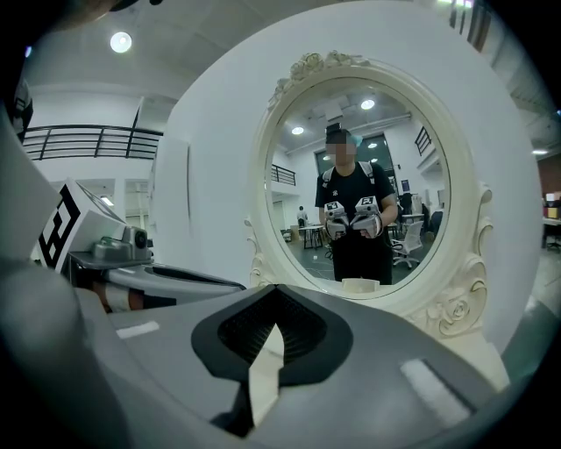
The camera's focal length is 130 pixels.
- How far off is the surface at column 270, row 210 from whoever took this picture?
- 0.404 m.
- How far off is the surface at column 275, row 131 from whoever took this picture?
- 0.354 m.
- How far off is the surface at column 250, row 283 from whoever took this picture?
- 0.445 m.
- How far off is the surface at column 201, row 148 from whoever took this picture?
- 0.727 m.
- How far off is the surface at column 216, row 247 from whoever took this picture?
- 0.642 m.
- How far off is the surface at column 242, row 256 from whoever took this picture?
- 0.500 m.
